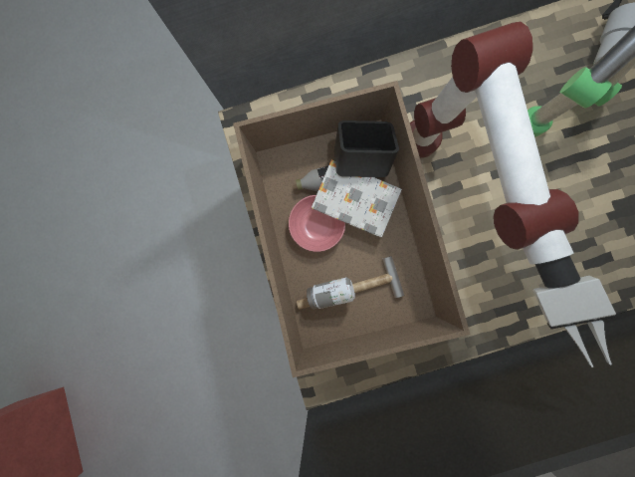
Check whether the distance from the camera to the bin near (365, 140) exceeds 0.62 m. (yes/no) Answer: yes
How distant is the bowl near (314, 227) from the jar near (330, 293)? Answer: approx. 0.203 m
Could you estimate how far the bowl near (314, 227) is from the camera? Answer: approx. 0.843 m
Tell me the distance from the camera to the spot at (487, 285). Answer: approx. 0.819 m
does the camera sit more than 1 m from the jar near (330, 293)
(yes/no) Answer: no
Distance from the book near (356, 200) to the spot at (284, 283)? Answer: approx. 0.289 m
